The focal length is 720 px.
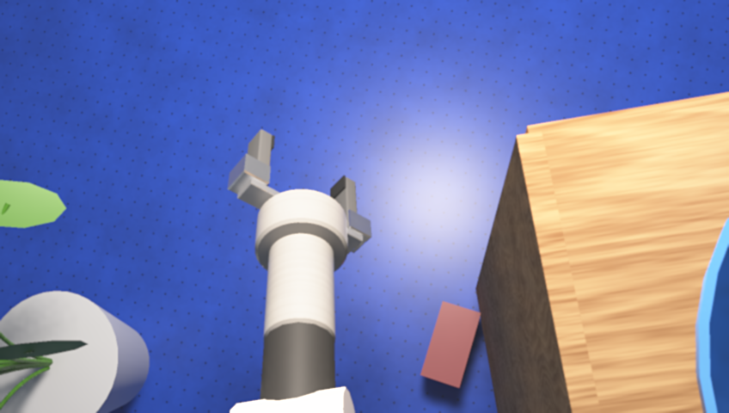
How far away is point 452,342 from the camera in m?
0.746

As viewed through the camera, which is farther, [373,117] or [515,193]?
[373,117]

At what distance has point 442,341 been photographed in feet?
2.452

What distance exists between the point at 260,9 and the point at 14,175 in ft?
1.211

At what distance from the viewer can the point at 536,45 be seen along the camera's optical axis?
0.861 metres

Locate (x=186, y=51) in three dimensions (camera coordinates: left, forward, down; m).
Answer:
(0.224, 0.912, -0.195)

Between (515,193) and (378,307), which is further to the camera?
(378,307)

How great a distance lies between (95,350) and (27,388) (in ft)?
0.249

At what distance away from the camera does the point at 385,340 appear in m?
0.799

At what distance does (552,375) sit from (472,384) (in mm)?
480

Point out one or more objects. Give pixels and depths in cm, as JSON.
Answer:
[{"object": "block", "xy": [450, 344], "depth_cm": 74.5}]

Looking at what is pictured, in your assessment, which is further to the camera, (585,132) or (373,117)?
(373,117)

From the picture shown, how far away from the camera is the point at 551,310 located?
287 millimetres

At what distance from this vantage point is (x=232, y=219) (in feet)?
2.798

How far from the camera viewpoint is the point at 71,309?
71.8 cm

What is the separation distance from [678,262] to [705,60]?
638mm

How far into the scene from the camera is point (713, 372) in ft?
0.792

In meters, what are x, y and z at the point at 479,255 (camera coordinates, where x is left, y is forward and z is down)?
(-0.128, 0.809, 0.055)
